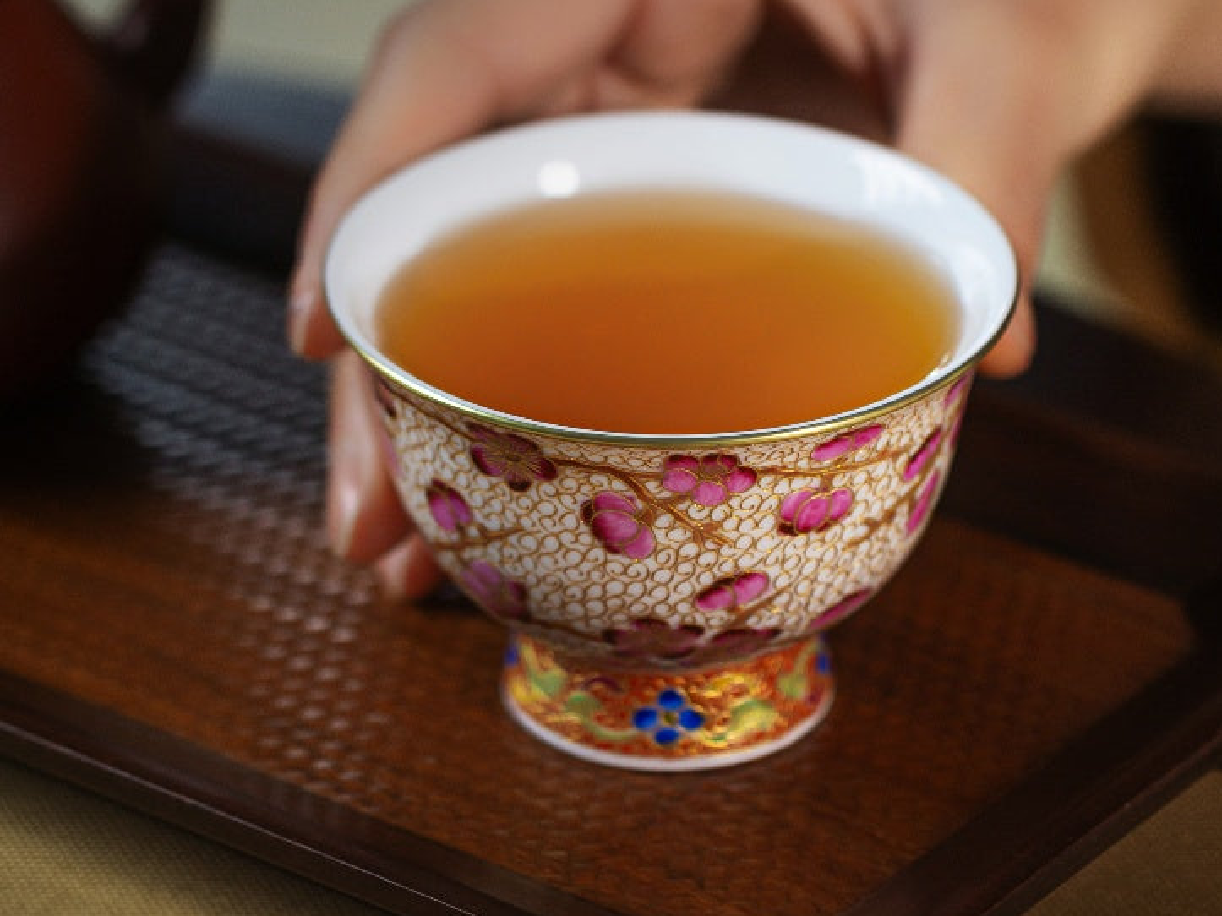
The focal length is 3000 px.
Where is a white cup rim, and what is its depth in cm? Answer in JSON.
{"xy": [675, 166], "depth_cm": 34.2}
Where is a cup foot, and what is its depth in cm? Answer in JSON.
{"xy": [670, 707], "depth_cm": 31.1}
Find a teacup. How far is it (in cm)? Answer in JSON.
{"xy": [670, 521], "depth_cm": 28.5}
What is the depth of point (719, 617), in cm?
29.6
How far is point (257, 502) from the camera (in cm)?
35.5
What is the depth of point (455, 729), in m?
0.318
